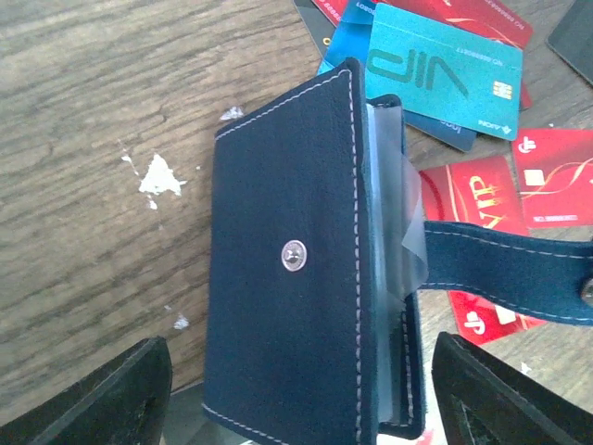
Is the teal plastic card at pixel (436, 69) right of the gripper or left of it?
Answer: right
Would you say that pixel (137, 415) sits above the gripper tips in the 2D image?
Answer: no
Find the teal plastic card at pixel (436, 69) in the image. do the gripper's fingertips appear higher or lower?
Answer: lower
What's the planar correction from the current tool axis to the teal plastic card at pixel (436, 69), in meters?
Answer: 0.069 m right, 0.066 m up
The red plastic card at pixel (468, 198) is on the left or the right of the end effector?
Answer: right
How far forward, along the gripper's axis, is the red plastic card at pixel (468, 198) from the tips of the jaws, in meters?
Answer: 0.095 m
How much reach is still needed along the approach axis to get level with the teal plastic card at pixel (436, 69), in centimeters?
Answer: 12.8 cm
